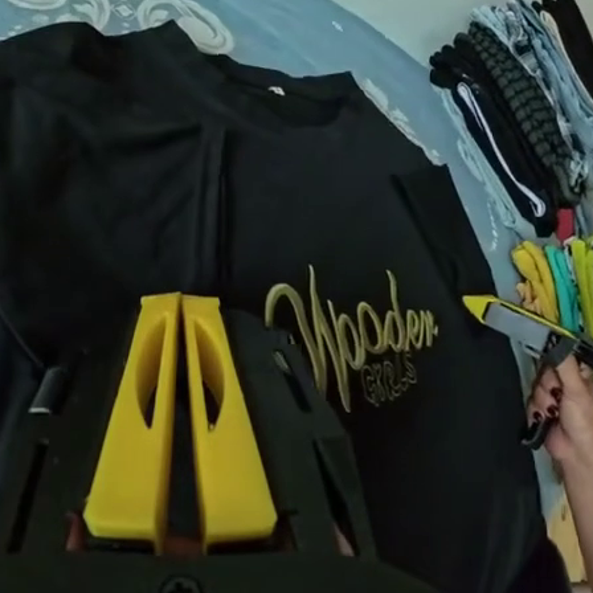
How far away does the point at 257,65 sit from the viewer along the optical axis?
16.89 inches

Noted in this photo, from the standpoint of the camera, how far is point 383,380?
35.0 cm

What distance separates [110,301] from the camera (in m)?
0.205

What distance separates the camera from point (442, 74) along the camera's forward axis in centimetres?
95.2

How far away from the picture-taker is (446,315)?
0.472 meters

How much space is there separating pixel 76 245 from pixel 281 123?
269 millimetres

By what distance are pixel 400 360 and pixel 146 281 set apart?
0.263 meters

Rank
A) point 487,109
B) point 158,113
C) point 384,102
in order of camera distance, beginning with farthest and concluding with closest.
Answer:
point 487,109 > point 384,102 > point 158,113

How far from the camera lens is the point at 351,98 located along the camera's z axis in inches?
19.60

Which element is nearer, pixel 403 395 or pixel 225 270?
pixel 225 270

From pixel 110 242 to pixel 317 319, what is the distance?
0.580 feet

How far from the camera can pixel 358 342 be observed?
1.123ft

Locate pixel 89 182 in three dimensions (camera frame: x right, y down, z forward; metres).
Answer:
(-0.135, -0.081, 0.218)

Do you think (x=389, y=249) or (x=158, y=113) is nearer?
(x=158, y=113)

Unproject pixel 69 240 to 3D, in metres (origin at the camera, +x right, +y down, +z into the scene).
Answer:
(-0.137, -0.037, 0.198)

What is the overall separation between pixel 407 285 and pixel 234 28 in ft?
1.322

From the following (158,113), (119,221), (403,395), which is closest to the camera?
(119,221)

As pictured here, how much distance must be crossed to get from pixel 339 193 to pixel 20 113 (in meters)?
0.314

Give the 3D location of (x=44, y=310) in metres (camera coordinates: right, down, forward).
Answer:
(-0.139, 0.007, 0.174)

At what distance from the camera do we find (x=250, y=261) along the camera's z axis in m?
0.291

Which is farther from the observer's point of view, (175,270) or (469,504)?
(469,504)

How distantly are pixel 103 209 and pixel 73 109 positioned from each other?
8.7 cm

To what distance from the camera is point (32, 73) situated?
203 mm
